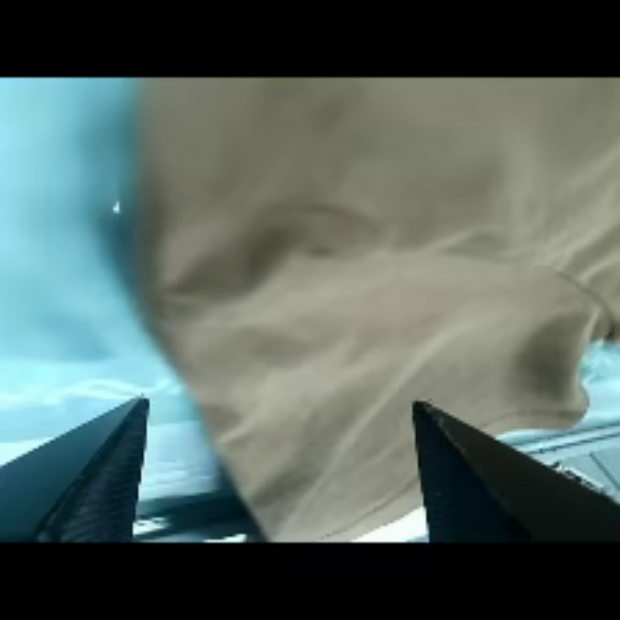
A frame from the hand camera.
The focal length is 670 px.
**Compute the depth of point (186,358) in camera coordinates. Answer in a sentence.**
In camera coordinates, point (186,358) has a depth of 19.4 cm.

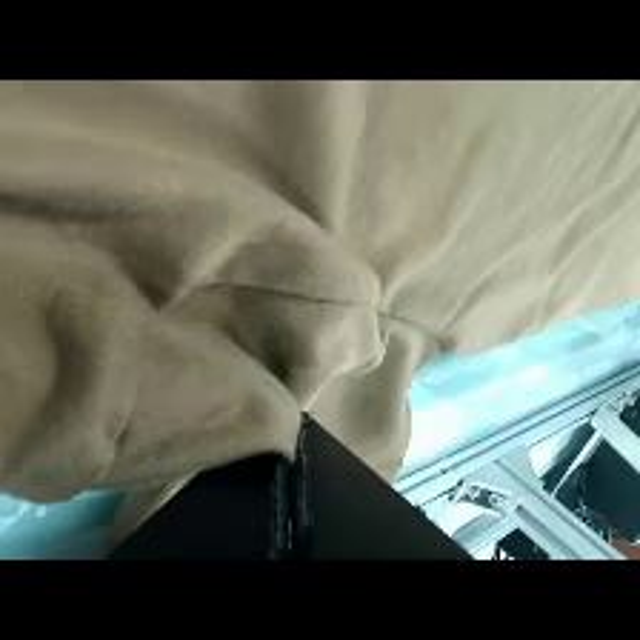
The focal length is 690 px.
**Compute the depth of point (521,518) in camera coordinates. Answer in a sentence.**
In camera coordinates, point (521,518) has a depth of 43.2 cm.

